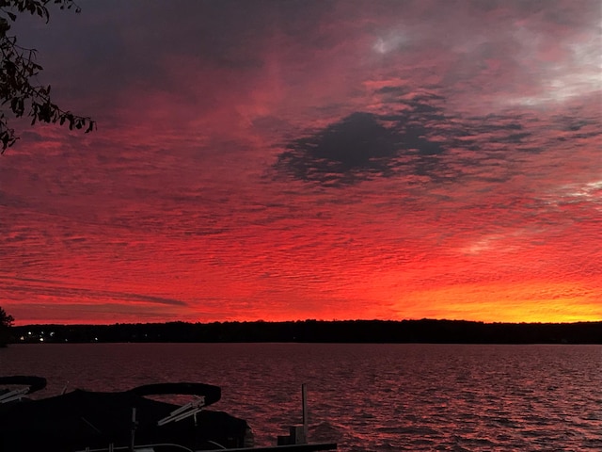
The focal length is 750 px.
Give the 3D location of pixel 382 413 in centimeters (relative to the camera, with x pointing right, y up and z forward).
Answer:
(646, -1489, 5922)

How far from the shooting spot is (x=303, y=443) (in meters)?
18.2

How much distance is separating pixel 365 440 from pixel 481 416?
1779 cm

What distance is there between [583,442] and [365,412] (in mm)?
18642

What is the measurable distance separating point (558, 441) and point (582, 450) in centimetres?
360

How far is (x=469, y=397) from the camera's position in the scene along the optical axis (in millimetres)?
76688

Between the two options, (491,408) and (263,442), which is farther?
(491,408)

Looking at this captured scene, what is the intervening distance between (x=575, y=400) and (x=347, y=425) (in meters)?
34.7

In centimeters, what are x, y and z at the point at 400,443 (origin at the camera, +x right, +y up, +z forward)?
(570, -1251, 4288)

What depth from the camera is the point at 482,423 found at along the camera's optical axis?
53.8 m

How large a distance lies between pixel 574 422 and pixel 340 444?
2329 cm

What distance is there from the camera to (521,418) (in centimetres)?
5781

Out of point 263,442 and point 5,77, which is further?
point 263,442

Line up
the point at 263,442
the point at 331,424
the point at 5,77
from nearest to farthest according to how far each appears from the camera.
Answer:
the point at 5,77 → the point at 263,442 → the point at 331,424

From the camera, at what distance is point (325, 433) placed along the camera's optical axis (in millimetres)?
45594

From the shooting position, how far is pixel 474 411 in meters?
62.7

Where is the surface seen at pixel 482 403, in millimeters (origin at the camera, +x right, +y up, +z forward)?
(17027, -16674, 70188)

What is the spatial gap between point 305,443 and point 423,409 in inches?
1880

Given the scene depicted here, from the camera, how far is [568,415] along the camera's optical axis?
60.4 m

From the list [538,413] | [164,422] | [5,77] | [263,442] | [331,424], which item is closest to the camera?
[5,77]

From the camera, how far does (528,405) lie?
69.2 m

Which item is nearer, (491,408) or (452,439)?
(452,439)

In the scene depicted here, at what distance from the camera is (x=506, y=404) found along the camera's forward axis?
229ft
